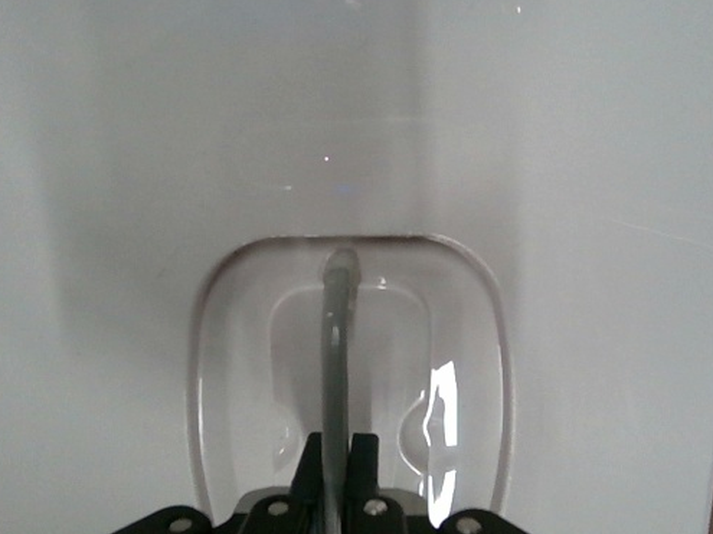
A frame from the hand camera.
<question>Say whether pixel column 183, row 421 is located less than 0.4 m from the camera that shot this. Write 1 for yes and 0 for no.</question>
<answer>1</answer>
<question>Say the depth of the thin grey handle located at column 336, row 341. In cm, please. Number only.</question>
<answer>15.8</answer>
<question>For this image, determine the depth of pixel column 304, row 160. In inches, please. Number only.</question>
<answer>6.2</answer>
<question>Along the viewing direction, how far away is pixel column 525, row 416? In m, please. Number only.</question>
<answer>0.170</answer>
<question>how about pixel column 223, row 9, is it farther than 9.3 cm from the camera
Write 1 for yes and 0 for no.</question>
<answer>1</answer>
